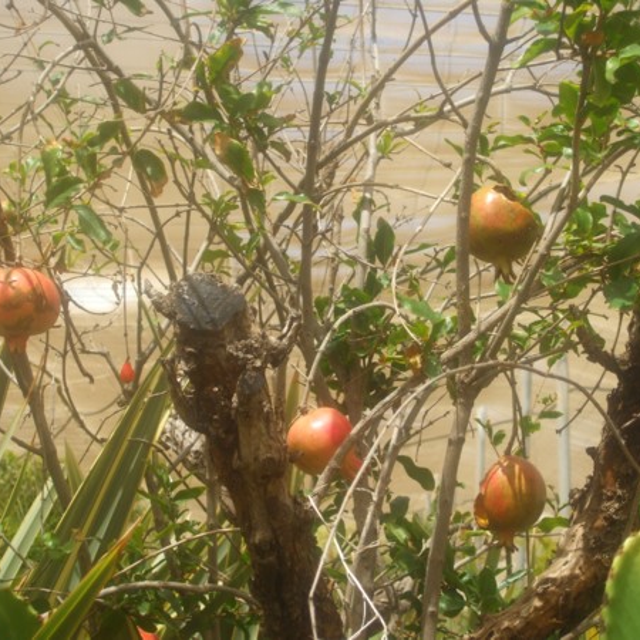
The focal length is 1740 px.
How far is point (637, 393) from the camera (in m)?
1.73
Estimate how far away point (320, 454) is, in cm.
161.1
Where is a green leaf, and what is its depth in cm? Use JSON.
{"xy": [108, 484], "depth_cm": 199.8}
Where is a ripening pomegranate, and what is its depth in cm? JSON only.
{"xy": [501, 229], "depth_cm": 154.4}
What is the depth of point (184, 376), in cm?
158.2
